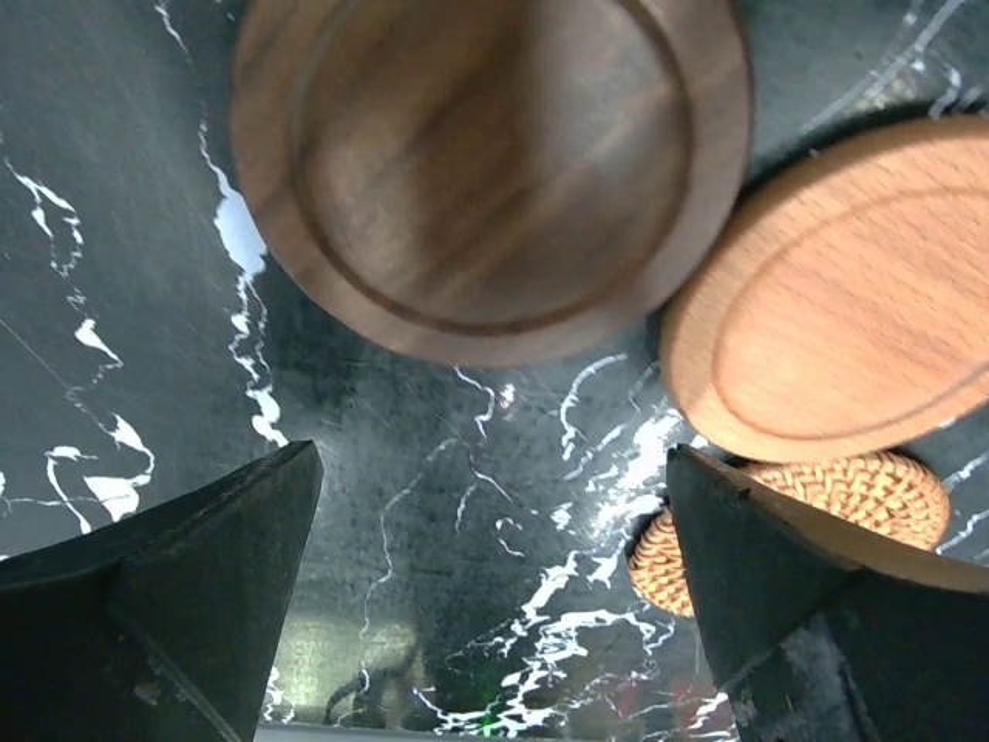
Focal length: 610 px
Query: Relative to the hand, does the woven coaster located at (884,493) fall on the left or right? Answer in a sentence.
Result: Relative to my fingers, the woven coaster located at (884,493) is on my right.
Query: How far to go forward till I'm level with the woven coaster located at (884,493)? [inches] Answer in a sentence.
Result: Moving straight along its axis, the tool tip reaches the level of the woven coaster located at (884,493) after 0.3 inches.
